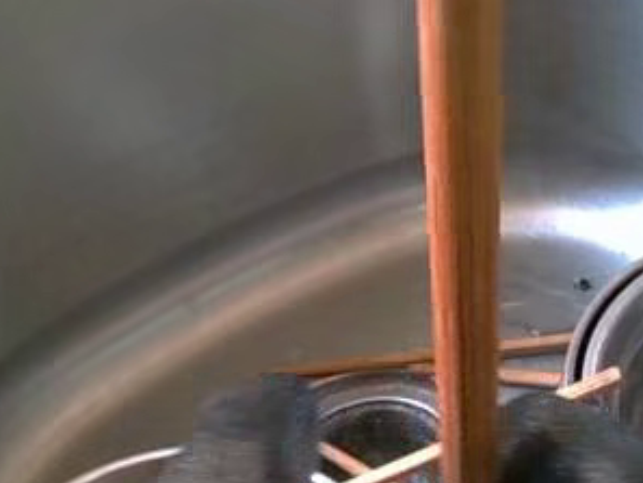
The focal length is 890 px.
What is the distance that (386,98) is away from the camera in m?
0.44

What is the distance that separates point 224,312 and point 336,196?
0.277 feet

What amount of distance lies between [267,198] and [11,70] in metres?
0.14

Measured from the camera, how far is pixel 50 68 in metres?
0.37

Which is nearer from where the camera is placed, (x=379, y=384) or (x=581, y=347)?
(x=581, y=347)

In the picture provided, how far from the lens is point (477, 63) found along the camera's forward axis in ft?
0.22

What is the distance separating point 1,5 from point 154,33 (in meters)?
0.06

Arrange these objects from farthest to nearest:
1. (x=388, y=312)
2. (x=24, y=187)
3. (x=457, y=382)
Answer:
(x=388, y=312), (x=24, y=187), (x=457, y=382)

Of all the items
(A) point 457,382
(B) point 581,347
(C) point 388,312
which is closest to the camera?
(A) point 457,382

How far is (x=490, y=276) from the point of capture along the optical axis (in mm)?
71

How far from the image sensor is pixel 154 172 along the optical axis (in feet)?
1.34

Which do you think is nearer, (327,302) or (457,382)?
(457,382)

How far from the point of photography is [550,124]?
0.44 meters

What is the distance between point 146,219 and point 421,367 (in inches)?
5.70

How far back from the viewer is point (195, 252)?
1.423 ft

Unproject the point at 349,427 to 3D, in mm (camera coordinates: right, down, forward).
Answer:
(12, 82, 379)

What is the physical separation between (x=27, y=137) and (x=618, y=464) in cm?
33.5

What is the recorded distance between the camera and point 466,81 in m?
0.07

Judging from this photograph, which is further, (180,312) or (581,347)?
(180,312)

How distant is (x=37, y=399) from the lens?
1.255 feet

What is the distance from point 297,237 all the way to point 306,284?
1.02 inches

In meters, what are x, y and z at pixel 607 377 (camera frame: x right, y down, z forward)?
(0.092, 0.044, 0.280)

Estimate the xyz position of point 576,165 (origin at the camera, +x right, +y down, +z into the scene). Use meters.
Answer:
(0.126, -0.037, 0.437)
